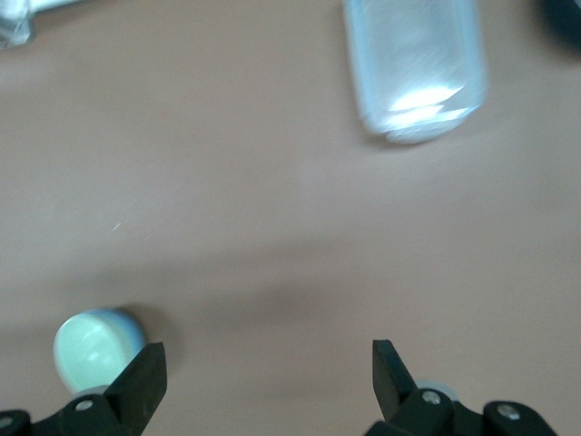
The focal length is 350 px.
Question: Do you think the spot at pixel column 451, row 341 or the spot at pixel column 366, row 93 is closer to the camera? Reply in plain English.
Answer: Between the spot at pixel column 451, row 341 and the spot at pixel column 366, row 93, the one more in the foreground is the spot at pixel column 366, row 93.

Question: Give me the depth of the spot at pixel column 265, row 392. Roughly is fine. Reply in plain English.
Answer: Looking through the camera, the spot at pixel column 265, row 392 is about 56 centimeters away.

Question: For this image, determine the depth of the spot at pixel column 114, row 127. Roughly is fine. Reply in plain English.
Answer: The spot at pixel column 114, row 127 is at a depth of 56 centimeters.

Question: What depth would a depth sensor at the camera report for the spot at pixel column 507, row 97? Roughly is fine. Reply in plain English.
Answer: The spot at pixel column 507, row 97 appears at a camera distance of 47 centimeters.

